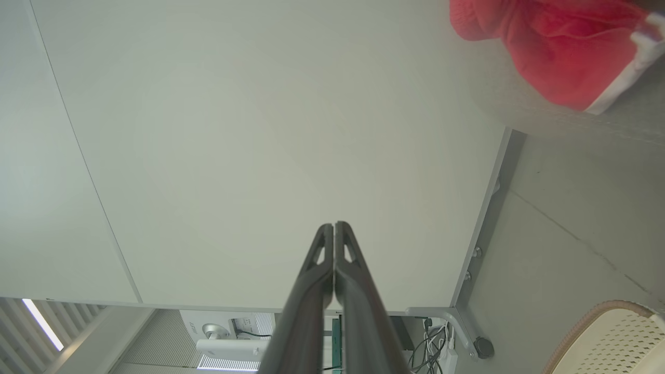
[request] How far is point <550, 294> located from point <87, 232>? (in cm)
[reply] Best guess: 135.4 cm.
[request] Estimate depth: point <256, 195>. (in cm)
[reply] 76.0 cm from the camera.
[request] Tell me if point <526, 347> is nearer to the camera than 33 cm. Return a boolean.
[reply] False
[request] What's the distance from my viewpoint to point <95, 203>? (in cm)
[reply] Point <95, 203> sits about 75.7 cm away.
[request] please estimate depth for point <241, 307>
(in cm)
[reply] 95.9 cm from the camera.
